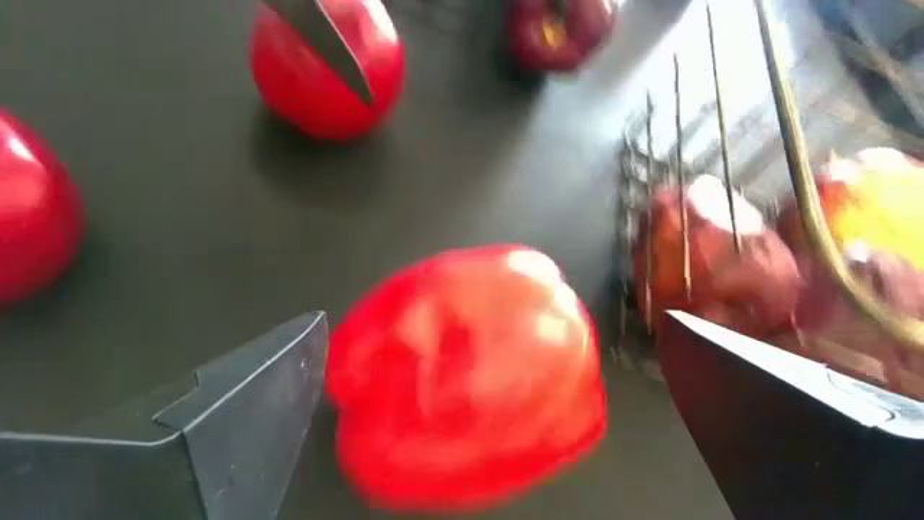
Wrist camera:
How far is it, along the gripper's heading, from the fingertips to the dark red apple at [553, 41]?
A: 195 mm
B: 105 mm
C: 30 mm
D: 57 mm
A: 195 mm

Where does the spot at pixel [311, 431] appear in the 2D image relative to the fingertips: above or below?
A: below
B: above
A: below

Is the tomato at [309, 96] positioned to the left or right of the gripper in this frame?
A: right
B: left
B: left

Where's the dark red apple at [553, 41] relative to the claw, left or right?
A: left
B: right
B: right

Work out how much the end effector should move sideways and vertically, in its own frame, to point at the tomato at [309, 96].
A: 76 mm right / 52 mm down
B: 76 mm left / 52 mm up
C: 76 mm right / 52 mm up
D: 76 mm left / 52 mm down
B: 76 mm left / 52 mm up

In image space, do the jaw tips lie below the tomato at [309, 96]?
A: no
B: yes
B: yes

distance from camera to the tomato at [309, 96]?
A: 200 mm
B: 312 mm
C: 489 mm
A: 200 mm

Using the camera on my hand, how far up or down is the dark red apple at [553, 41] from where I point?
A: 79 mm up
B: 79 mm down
A: 79 mm up

